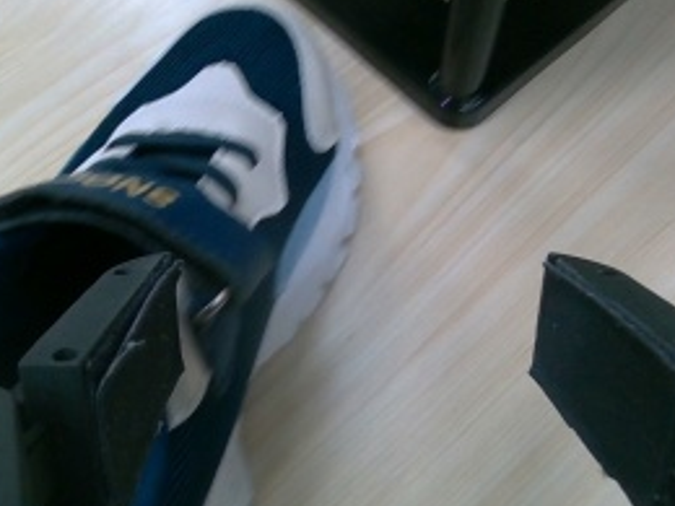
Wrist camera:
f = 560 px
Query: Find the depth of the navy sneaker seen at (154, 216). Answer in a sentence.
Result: The distance from the camera to the navy sneaker seen at (154, 216) comes out to 10.7 centimetres.
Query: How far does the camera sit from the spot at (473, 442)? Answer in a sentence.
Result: The estimated depth of the spot at (473, 442) from the camera is 18.2 centimetres.
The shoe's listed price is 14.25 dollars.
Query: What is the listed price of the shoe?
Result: The shoe's listed price is 14.25 dollars.
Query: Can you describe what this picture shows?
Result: An open gripper is over a navy and white shoe on a pale wood-grain surface, with part of a glossy black object at the top.
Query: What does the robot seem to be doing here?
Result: Reaching to grasp a shoe
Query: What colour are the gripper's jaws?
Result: Black or dark grey
